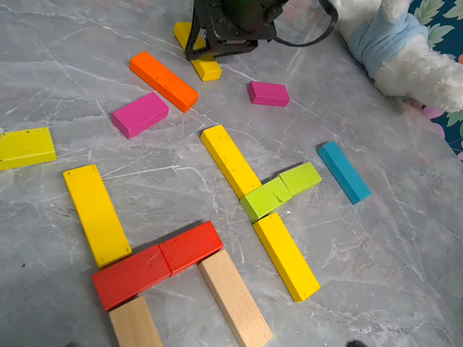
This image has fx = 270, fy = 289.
Where along the depth axis is the blue block at (343, 172), counting from the camera?

37.6 cm.

The yellow bar at (96, 215): how long?

9.1 cm.

Let me check the distance from the yellow bar at (96, 215) to the blue block at (343, 172).

32.0 cm.

